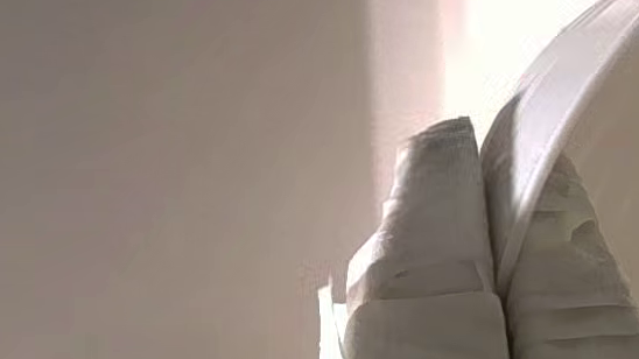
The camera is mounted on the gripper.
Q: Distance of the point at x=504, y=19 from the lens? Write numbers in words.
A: Forty-four centimetres.
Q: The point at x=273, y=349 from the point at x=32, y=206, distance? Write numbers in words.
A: Twenty centimetres.
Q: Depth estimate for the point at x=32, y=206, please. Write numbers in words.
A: Fifty-six centimetres.
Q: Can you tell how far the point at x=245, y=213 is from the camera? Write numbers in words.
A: Fifty-five centimetres.
